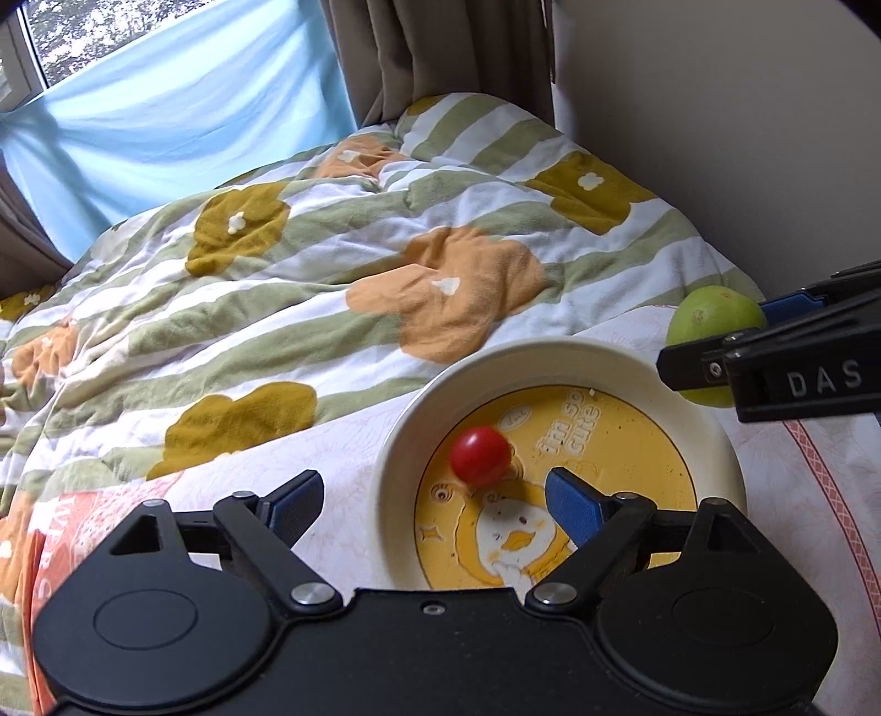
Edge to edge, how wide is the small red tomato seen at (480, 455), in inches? I'd say 1.3 in.
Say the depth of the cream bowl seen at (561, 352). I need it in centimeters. Estimated at 23.8 cm.
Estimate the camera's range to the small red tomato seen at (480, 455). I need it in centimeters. I'd say 20.8 cm.
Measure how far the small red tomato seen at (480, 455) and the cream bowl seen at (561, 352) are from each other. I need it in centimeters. The distance is about 8.2 cm.
